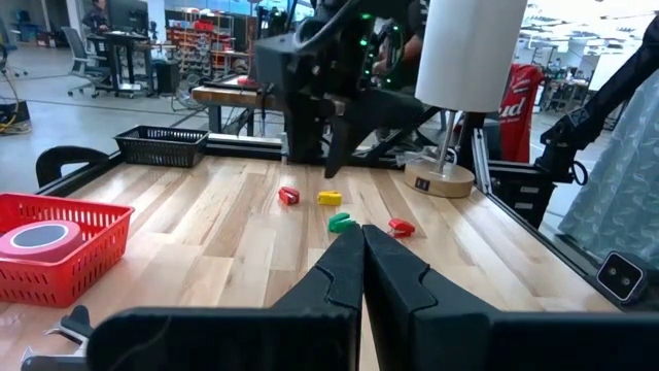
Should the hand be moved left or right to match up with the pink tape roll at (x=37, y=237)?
left
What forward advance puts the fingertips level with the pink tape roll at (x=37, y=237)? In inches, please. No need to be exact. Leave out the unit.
7
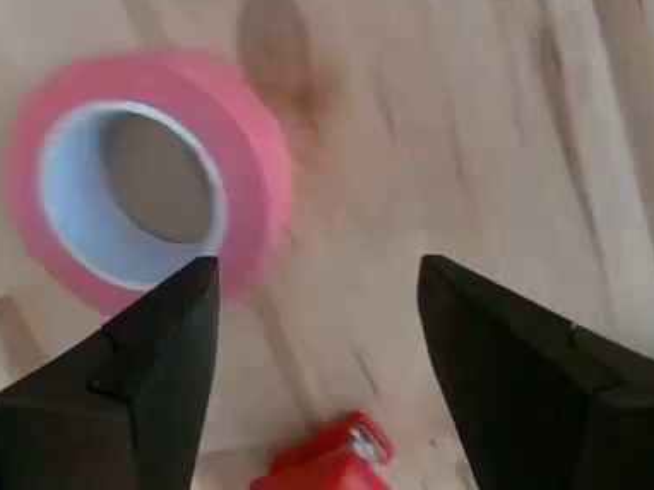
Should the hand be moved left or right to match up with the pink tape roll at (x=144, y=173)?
left
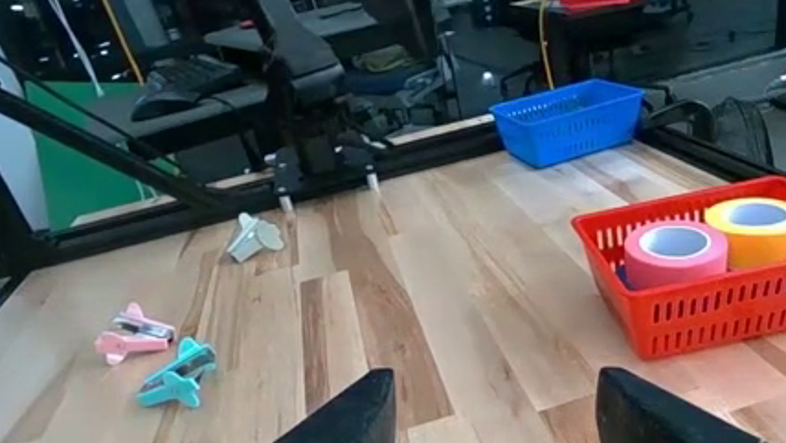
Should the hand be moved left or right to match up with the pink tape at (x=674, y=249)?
right
